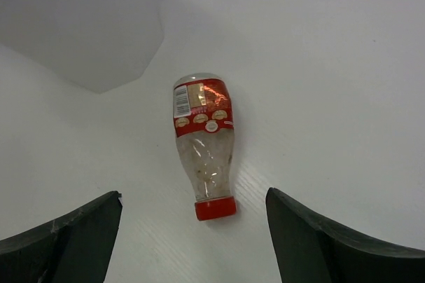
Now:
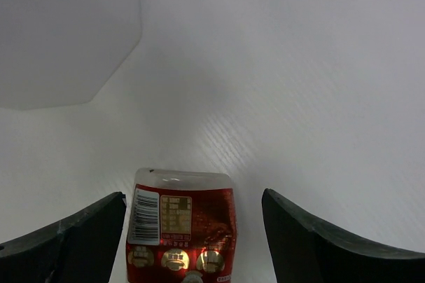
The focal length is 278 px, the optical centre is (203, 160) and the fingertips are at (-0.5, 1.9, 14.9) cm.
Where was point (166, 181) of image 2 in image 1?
[188, 79]
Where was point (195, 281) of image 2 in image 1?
[212, 124]
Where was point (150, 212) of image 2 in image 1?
[183, 97]
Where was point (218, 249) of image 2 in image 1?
[222, 108]
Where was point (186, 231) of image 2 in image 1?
[203, 104]
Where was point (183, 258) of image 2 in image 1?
[204, 117]
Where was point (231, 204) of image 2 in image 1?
[225, 87]
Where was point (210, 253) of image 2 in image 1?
[218, 111]
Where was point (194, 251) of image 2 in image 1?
[210, 112]
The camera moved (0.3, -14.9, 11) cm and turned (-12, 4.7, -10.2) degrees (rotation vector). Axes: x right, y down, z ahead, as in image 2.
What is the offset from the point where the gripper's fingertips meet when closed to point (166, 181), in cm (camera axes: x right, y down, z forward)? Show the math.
Same point in image 1: (188, 79)
Lens distortion: small
With the camera's turn undone = (188, 79) rotated by (12, -4.7, 10.2) degrees = (184, 6)
Disparity in y = 6 - 181 = -175 px
Pixels from centre = 6 - 160 = -154 px
Depth = (focal length · move down - pixels from centre · move ahead) / disparity = (278 · (-14.9) - (-154) · 11) / (-175) = (-4142.2 - (-1694)) / (-175) = -2448.2 / (-175) = 14.0 cm
Right of the camera = (x - centre x) · depth / focal length = (166 - 203) · 14.0 / 278 = -1.9 cm
Down from the camera = (y - centre y) · depth / focal length = (181 - 160) · 14.0 / 278 = 1.1 cm
From the fingertips = (right, down, depth) - fingertips = (-1.9, 1.1, 14.0) - (-0.5, 1.9, 14.9) = (-1.4, -0.8, -0.9) cm
Is that point where the fingertips would close? maybe
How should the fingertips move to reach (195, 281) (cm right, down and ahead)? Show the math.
Same point in image 1: (212, 124)
Lens distortion: small
With the camera's turn undone = (212, 124) rotated by (12, -4.7, 10.2) degrees = (201, 63)
Disparity in y = 63 - 281 = -218 px
Pixels from centre = 63 - 160 = -97 px
Depth = (focal length · move down - pixels from centre · move ahead) / disparity = (278 · (-14.9) - (-97) · 11) / (-218) = (-4142.2 - (-1067)) / (-218) = -3075.2 / (-218) = 14.1 cm
Right of the camera = (x - centre x) · depth / focal length = (195 - 203) · 14.1 / 278 = -0.4 cm
Down from the camera = (y - centre y) · depth / focal length = (281 - 160) · 14.1 / 278 = 6.1 cm
From the fingertips = (right, down, depth) - fingertips = (-0.4, 6.1, 14.1) - (-0.5, 1.9, 14.9) = (0.1, 4.2, -0.8) cm
Is that point where the fingertips would close? no
